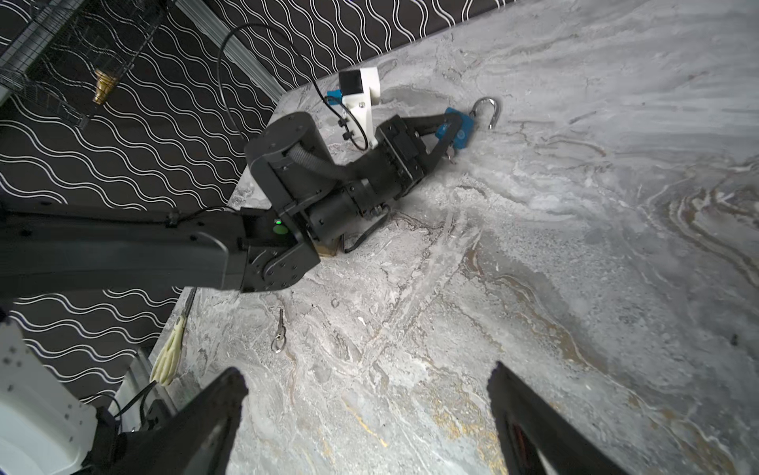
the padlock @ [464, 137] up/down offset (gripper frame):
up 37 mm
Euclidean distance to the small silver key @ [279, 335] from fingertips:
326 mm
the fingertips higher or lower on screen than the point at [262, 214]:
lower
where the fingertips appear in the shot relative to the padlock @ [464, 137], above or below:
below
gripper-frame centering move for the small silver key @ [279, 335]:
left 121 mm, then down 210 mm
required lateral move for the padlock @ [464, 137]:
right
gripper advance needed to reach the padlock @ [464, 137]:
274 mm
